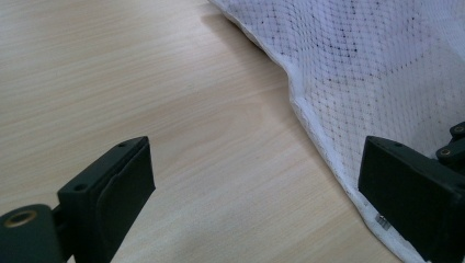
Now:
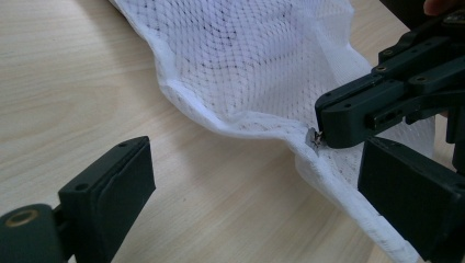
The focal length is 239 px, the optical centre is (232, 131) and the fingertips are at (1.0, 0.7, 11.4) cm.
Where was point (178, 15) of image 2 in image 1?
[306, 42]
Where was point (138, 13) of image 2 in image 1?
[274, 44]
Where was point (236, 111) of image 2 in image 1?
[364, 124]
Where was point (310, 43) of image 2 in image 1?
[440, 45]
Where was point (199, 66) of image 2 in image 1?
[325, 81]
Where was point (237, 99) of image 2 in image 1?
[365, 111]
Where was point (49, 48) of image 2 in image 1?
[213, 79]
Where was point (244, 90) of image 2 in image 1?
[371, 102]
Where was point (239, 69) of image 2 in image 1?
[365, 82]
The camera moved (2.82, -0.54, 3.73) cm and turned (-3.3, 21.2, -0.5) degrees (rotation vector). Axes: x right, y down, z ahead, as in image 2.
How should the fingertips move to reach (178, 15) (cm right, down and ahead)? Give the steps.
Same point in image 1: (306, 42)
Lens distortion: small
Corrected for the turn = (306, 42) rotated by (3.3, -21.2, 0.5) degrees = (217, 30)
Shift in x = 217 - 178 = 39 px
Pixels from centre = 217 - 232 = -15 px
Depth = (focal length * move right - pixels from centre * move ahead) / shift = (239 * 2.82 - (-15) * 3.73) / 39 = (673.98 - (-55.95)) / 39 = 729.93 / 39 = 18.7 cm
Right of the camera = (x - centre x) * depth / focal length = (178 - 232) * 18.7 / 239 = -4.2 cm
Down from the camera = (y - centre y) * depth / focal length = (15 - 131) * 18.7 / 239 = -9.1 cm
Offset = (right, down, depth) - fingertips = (-4.2, -9.1, 18.7) - (1.0, 0.7, 11.4) = (-5.2, -9.8, 7.3) cm
Would the fingertips close on that exact spot? no
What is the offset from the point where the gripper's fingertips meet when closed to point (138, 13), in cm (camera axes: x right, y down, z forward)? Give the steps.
Same point in image 1: (274, 44)
Lens distortion: small
Corrected for the turn = (274, 44) rotated by (3.3, -21.2, 0.5) degrees = (185, 28)
Shift in x = 185 - 138 = 47 px
Pixels from centre = 185 - 232 = -47 px
Depth = (focal length * move right - pixels from centre * move ahead) / shift = (239 * 2.82 - (-47) * 3.73) / 47 = (673.98 - (-175.31)) / 47 = 849.29 / 47 = 18.1 cm
Right of the camera = (x - centre x) * depth / focal length = (138 - 232) * 18.1 / 239 = -7.1 cm
Down from the camera = (y - centre y) * depth / focal length = (13 - 131) * 18.1 / 239 = -8.9 cm
Offset = (right, down, depth) - fingertips = (-7.1, -8.9, 18.1) - (1.0, 0.7, 11.4) = (-8.1, -9.6, 6.7) cm
Would the fingertips close on that exact spot? no
